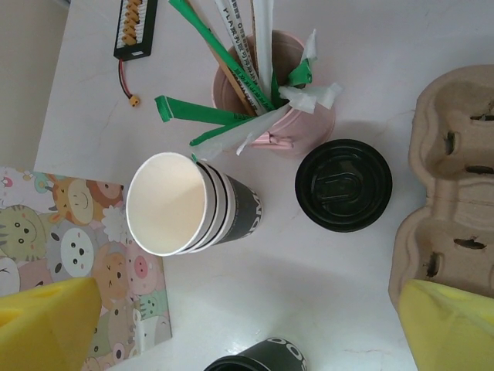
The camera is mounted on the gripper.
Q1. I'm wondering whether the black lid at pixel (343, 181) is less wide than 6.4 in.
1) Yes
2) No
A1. 1

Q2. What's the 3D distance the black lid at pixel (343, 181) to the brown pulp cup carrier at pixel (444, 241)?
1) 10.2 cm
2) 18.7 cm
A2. 1

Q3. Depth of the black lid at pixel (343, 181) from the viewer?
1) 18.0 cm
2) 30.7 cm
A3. 2

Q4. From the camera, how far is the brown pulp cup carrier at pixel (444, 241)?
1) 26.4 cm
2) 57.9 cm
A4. 1

